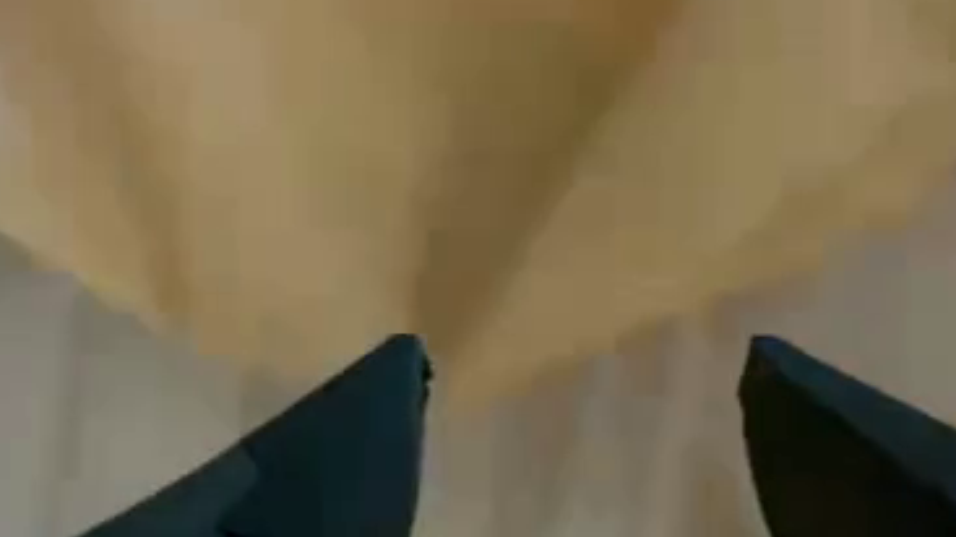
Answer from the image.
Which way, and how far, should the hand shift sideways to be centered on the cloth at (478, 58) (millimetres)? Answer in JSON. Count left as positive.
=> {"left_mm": 22}
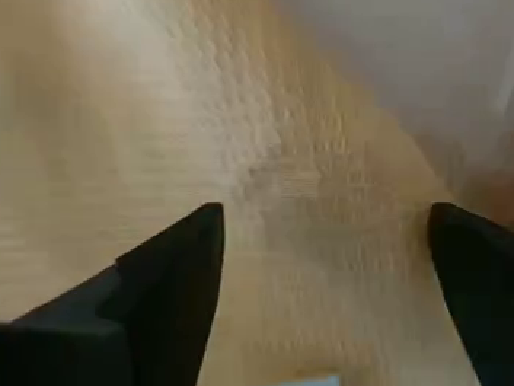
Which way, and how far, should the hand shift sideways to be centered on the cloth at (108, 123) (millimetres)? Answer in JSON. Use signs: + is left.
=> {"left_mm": 58}
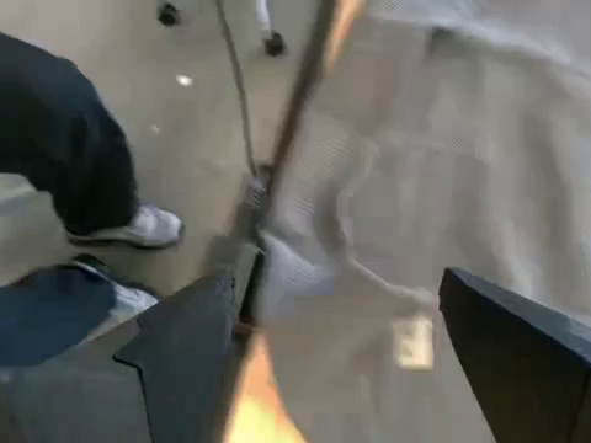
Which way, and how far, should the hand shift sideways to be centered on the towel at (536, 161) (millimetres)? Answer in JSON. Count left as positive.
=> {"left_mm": -135}
